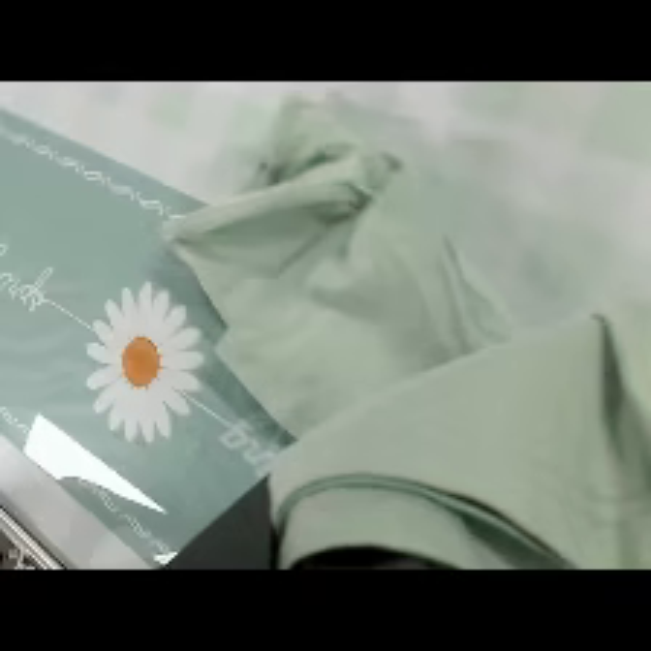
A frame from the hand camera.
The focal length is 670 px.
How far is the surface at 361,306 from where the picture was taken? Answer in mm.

429 mm

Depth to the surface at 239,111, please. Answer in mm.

493 mm

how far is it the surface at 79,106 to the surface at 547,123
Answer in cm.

39.5 cm

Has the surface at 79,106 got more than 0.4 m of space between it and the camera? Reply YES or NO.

YES

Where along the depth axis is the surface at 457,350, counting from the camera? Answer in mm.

397 mm

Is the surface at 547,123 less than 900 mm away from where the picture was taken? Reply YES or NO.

YES

